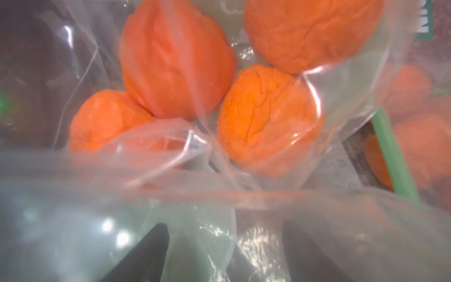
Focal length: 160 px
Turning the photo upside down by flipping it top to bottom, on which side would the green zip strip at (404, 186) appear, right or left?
Right
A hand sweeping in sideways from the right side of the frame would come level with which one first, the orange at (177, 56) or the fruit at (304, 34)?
The fruit
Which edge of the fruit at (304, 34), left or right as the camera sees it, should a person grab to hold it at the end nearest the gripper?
Left
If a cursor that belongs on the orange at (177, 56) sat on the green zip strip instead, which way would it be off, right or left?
Right
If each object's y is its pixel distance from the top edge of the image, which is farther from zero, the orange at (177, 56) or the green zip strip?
The green zip strip
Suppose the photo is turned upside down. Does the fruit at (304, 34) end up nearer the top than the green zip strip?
No
